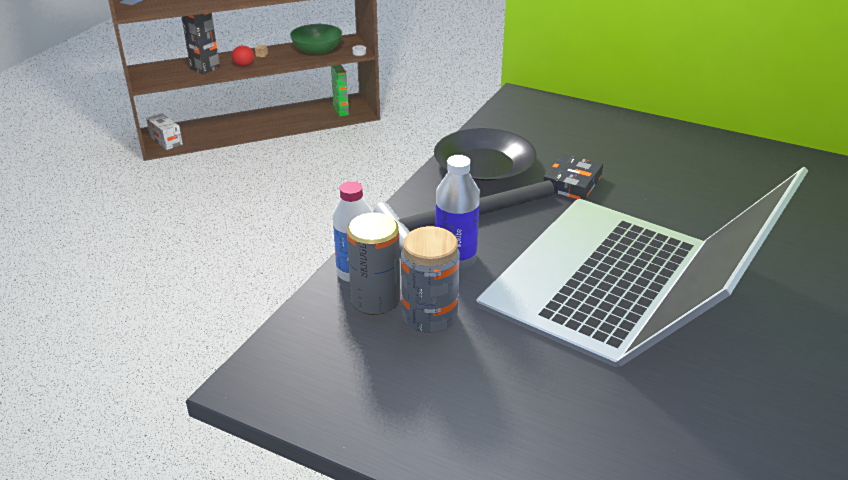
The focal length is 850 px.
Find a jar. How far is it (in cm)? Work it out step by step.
Location: (430, 279)
Edge pixels: (430, 227), (430, 332)
Apparent size = 332 - 227 = 105 px
Real size ≈ 13.4 cm
Distance from the camera = focal length × real size / apparent size = 850 × 13.4 / 105 = 108.5 cm
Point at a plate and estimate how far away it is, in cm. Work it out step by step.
Location: (487, 152)
Edge pixels: (434, 154), (535, 154)
Apparent size = 535 - 434 = 101 px
Real size ≈ 16.9 cm
Distance from the camera = focal length × real size / apparent size = 850 × 16.9 / 101 = 142.2 cm
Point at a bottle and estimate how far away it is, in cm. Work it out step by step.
Location: (459, 208)
Edge pixels: (436, 211), (478, 212)
Apparent size = √((478 - 436)² + (212 - 211)²) = 42 px
Real size ≈ 5.7 cm
Distance from the camera = focal length × real size / apparent size = 850 × 5.7 / 42 = 115.4 cm
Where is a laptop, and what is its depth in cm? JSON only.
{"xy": [627, 276], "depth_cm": 115.7}
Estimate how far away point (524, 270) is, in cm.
116.9
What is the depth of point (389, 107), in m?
3.346
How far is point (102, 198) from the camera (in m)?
2.802
